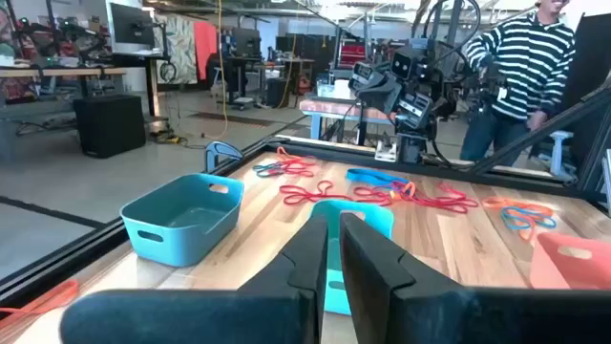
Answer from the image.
the point at (292, 49) depth value: 17 ft
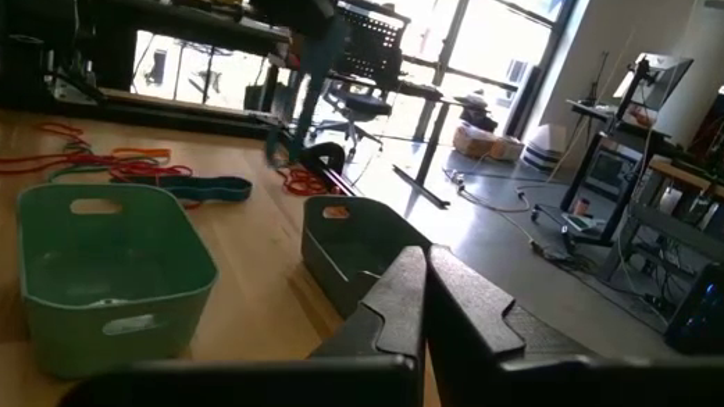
the point at (456, 242) depth value: 9 ft
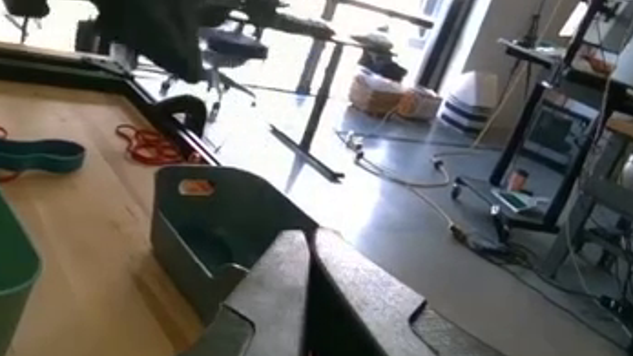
the point at (318, 68) depth value: 15 ft
